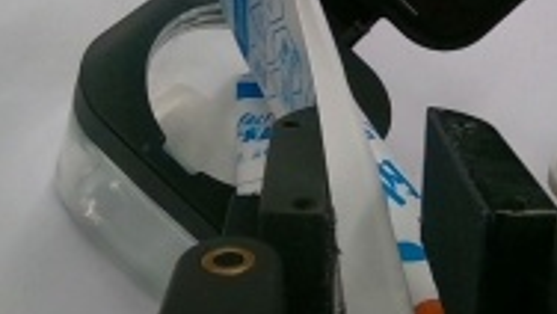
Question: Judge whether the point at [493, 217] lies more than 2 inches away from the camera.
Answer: yep

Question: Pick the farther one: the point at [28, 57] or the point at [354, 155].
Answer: point at [28, 57]

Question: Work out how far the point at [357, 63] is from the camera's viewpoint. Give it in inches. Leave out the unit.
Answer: 7.6

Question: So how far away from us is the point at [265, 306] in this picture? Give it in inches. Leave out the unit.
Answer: 2.6

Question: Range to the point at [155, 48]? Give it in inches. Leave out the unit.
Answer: 6.7

